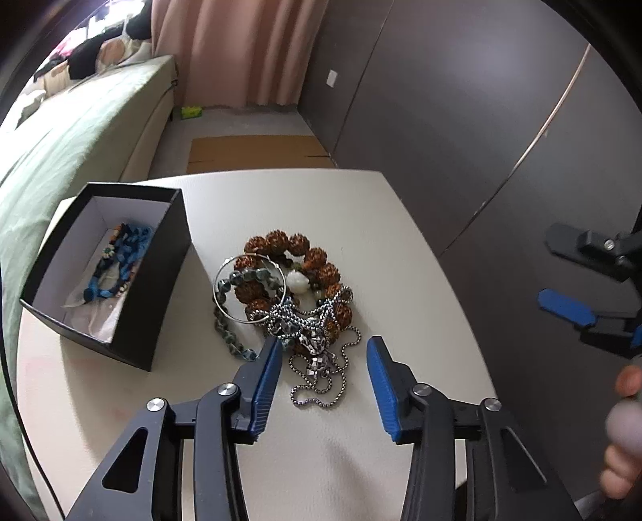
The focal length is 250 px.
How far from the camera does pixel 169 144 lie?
0.921 m

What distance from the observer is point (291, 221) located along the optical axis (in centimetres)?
22.7

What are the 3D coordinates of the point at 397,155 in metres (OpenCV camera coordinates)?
(0.239, -0.395, 0.706)

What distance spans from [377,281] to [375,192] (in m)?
0.127

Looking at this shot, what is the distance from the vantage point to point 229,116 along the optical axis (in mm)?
1161

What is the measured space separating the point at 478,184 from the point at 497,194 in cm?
5.9

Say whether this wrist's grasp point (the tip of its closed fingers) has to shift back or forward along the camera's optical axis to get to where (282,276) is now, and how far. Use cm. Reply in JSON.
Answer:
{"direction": "forward", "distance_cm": 3.9}

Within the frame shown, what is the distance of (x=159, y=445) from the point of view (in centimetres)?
4.4

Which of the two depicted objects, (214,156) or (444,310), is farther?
(214,156)

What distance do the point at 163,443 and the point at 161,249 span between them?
0.120 meters

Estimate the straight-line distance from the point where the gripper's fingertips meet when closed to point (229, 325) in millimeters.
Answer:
73

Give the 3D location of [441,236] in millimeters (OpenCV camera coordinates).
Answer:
(322, -112, 617)

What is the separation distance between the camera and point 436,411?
0.204ft

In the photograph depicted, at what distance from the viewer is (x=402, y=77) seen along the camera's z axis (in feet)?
1.888

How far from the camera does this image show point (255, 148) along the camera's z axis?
102.6 centimetres

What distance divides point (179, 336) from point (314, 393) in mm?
101

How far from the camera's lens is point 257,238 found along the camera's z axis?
0.593ft

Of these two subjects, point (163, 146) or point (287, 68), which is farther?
point (287, 68)

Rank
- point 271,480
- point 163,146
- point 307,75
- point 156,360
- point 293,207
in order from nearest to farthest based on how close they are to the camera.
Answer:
point 271,480, point 156,360, point 293,207, point 163,146, point 307,75

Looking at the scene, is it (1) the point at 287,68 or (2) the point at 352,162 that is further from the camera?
(1) the point at 287,68

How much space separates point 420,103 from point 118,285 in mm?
800

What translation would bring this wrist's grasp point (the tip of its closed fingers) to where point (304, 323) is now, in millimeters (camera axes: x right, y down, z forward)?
(-12, -6, 23)

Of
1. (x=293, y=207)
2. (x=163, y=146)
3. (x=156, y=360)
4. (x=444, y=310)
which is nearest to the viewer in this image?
(x=156, y=360)

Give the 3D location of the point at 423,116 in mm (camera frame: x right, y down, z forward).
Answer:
(289, -470, 564)

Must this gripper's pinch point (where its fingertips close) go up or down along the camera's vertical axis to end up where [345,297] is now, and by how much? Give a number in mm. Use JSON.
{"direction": "up", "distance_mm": 20}

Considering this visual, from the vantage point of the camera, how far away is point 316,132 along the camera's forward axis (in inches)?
46.91
